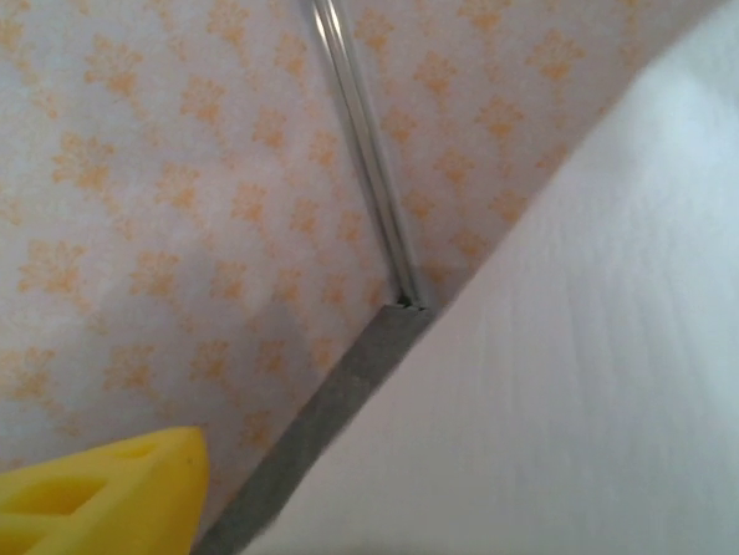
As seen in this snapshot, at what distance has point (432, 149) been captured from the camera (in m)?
0.663

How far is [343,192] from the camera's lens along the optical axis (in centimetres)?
70.7

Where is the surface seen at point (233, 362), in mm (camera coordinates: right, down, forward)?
(-165, 103, 588)

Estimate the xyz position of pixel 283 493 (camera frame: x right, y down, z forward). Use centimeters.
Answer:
(-10.3, 25.7, 57.9)

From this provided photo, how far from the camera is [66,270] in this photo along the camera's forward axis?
0.424 metres

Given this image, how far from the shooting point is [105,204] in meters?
0.443

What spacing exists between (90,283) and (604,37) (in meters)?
0.541

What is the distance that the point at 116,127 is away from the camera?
17.35 inches

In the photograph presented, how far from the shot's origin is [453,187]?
2.244ft

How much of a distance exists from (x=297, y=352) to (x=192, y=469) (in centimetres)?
60.2

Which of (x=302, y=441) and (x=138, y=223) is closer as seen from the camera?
(x=138, y=223)

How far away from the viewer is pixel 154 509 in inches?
2.79

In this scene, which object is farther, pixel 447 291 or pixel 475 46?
pixel 447 291

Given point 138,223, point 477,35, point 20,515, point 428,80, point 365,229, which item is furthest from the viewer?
point 365,229

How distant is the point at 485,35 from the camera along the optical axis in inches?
20.96

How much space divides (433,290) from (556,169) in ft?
1.036

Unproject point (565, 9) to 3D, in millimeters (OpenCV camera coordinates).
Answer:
(192, -263, 477)

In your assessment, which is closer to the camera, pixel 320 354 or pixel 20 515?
pixel 20 515

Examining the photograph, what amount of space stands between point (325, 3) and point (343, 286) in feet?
1.241

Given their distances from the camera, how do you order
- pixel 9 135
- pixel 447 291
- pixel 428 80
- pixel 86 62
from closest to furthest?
pixel 9 135
pixel 86 62
pixel 428 80
pixel 447 291

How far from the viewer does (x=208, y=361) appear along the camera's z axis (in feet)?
1.836

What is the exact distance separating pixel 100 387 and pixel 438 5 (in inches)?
20.95

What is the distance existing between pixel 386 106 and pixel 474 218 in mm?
197
